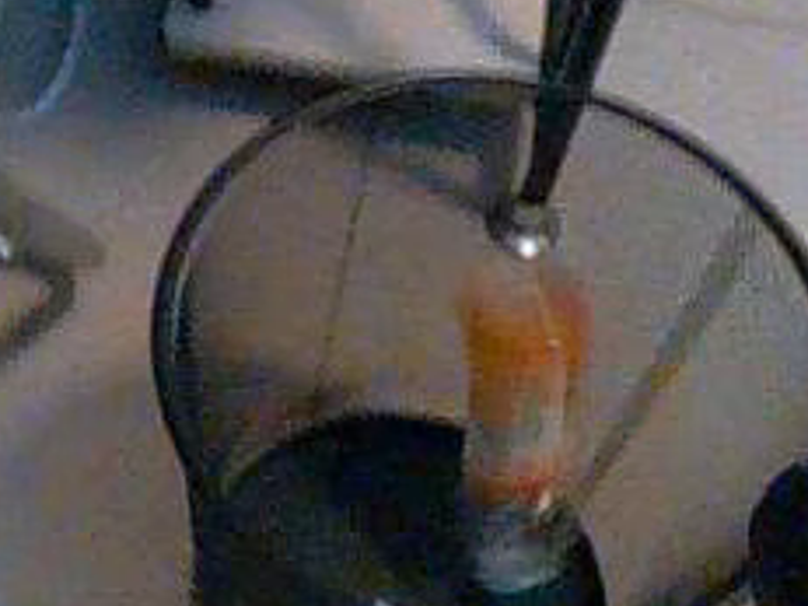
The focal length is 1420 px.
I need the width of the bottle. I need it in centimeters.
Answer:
5.0
